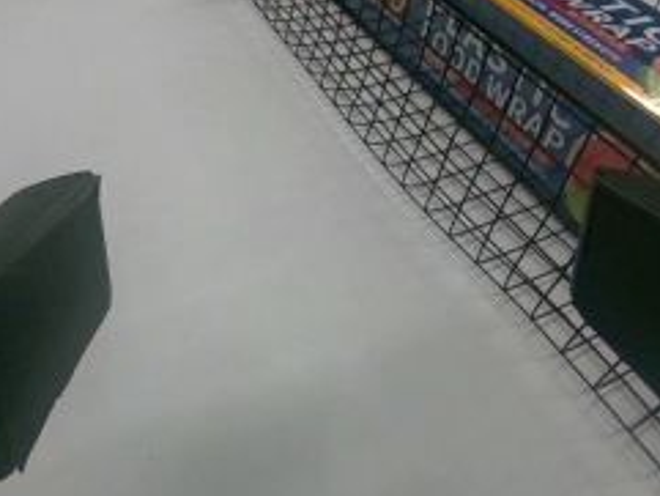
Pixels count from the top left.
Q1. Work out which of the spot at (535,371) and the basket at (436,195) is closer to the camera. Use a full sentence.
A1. Between the spot at (535,371) and the basket at (436,195), the one more in the foreground is the spot at (535,371).

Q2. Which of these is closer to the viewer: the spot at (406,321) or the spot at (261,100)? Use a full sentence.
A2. In the depth comparison of the spot at (406,321) and the spot at (261,100), the closer one is the spot at (406,321).

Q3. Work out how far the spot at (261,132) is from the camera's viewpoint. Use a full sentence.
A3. The camera sees the spot at (261,132) at a depth of 24.6cm.

